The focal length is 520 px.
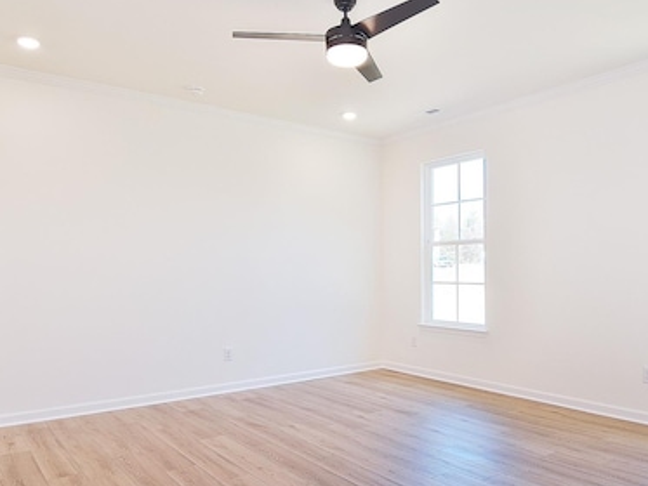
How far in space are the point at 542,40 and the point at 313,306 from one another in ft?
11.3

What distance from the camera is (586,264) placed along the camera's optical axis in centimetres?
427

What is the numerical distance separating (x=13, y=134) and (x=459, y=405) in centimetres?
426

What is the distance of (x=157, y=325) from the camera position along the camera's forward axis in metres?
4.84

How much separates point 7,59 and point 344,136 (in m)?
3.27

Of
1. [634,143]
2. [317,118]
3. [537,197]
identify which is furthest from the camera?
[317,118]

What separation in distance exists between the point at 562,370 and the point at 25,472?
13.2 ft

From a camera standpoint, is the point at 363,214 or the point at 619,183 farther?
the point at 363,214

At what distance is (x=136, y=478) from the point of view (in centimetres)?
305

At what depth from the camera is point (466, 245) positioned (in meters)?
5.46

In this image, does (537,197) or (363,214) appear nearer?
(537,197)

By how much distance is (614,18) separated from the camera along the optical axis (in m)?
3.23

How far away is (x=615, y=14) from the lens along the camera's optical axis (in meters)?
3.19

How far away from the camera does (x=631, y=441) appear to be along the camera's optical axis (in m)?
3.40

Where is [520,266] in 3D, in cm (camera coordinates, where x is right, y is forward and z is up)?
(186, 480, -22)

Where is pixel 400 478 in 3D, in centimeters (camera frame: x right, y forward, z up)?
(44, 292, -135)

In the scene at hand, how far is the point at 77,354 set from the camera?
4461 millimetres

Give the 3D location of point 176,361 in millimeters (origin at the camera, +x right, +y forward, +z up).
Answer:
(-1347, 4917, -1107)

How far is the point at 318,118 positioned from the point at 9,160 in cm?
277

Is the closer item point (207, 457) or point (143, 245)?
point (207, 457)

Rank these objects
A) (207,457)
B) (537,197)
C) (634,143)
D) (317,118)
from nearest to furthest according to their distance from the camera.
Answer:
(207,457), (634,143), (537,197), (317,118)

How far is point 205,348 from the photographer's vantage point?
16.7 ft

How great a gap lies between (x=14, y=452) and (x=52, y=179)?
210 cm
